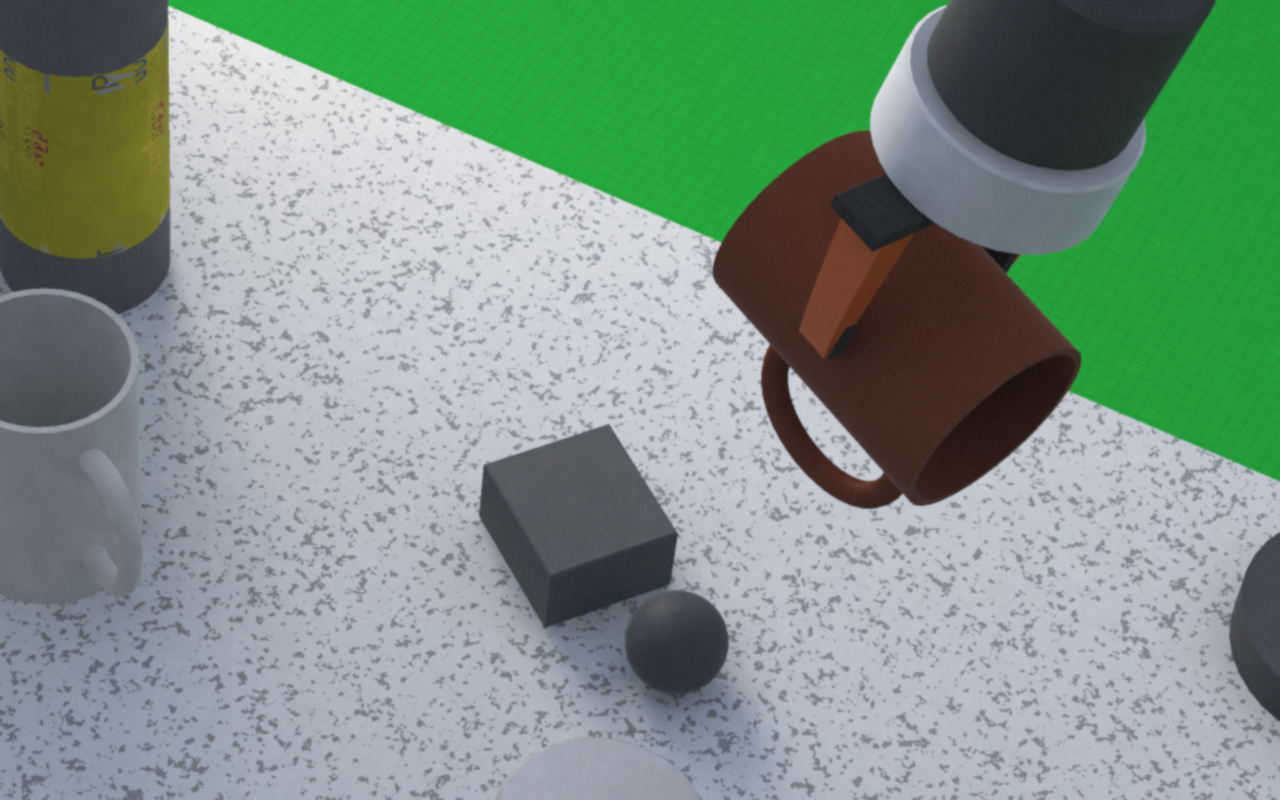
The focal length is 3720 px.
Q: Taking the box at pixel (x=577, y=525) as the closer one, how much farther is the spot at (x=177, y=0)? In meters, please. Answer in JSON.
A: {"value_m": 1.13}
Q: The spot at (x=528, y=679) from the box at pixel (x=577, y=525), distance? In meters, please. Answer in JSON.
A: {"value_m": 0.07}
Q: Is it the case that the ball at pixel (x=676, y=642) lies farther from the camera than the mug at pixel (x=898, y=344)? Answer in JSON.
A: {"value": true}
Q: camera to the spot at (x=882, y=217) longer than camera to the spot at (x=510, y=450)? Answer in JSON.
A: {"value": false}
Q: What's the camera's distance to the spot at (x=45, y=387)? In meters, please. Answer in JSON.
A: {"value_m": 1.55}
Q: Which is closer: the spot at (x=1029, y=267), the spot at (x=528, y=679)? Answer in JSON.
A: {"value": "spot at (x=528, y=679)"}
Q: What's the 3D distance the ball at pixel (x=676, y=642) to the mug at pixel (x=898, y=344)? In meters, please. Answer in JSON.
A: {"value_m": 0.30}
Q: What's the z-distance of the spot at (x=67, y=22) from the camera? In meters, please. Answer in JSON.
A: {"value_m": 1.50}
